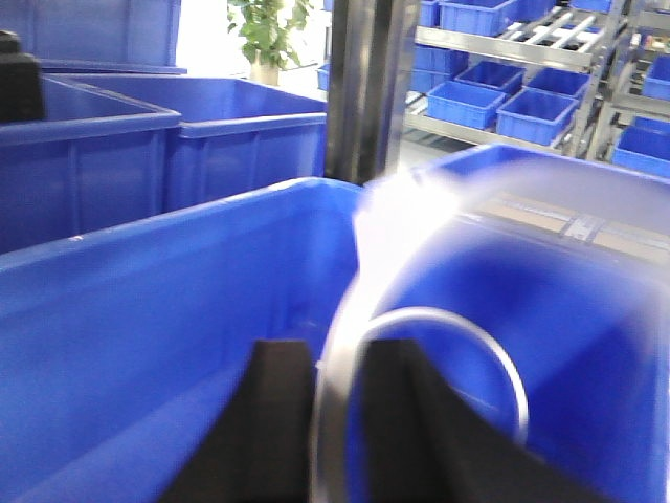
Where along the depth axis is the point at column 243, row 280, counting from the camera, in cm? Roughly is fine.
44 centimeters
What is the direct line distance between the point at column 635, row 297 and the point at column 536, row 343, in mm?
84 millimeters
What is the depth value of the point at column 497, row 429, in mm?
80 millimeters
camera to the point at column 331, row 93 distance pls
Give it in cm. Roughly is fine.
79 centimeters
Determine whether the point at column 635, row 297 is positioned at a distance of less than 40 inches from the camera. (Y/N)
Y
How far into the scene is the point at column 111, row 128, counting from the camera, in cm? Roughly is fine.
54 centimeters
